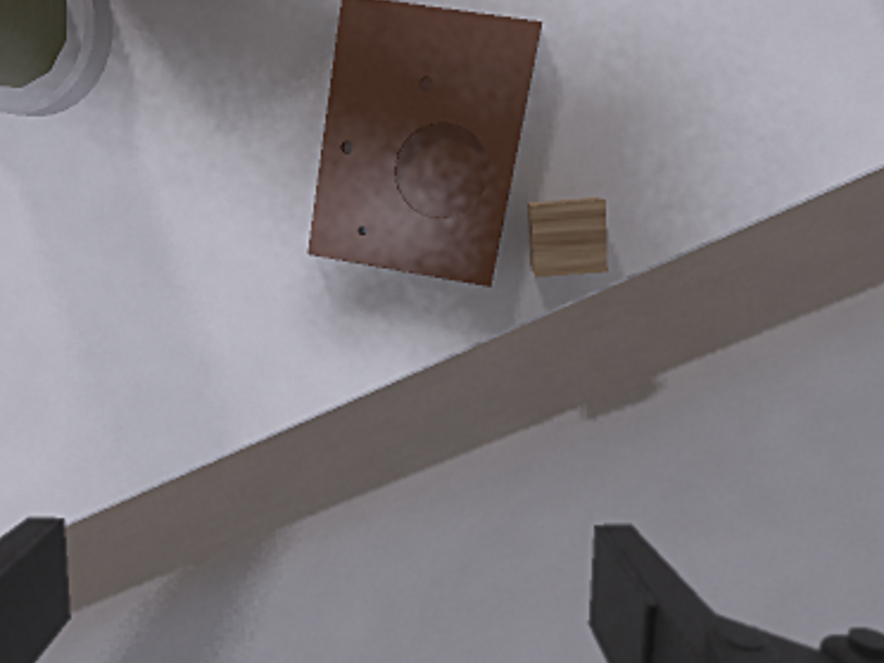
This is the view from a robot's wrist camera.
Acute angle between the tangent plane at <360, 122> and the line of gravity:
90 deg
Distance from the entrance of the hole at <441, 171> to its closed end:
4 mm
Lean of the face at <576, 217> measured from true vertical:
90 deg
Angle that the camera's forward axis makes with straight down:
13 deg
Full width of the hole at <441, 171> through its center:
44 mm
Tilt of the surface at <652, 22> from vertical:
90 deg
